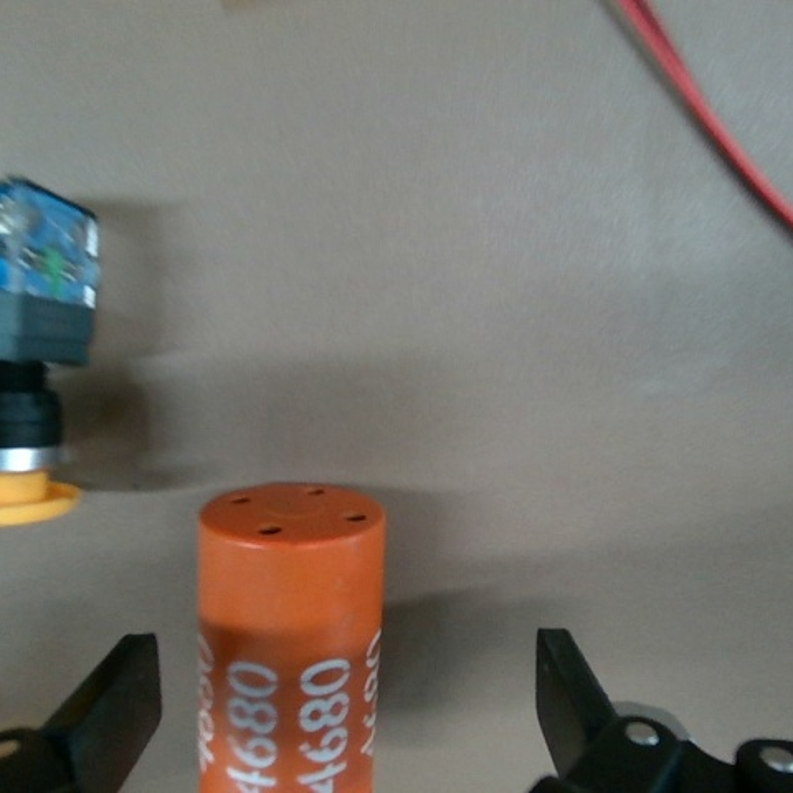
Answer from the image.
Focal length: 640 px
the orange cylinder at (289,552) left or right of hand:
Left
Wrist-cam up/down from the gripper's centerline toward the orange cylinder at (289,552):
Up
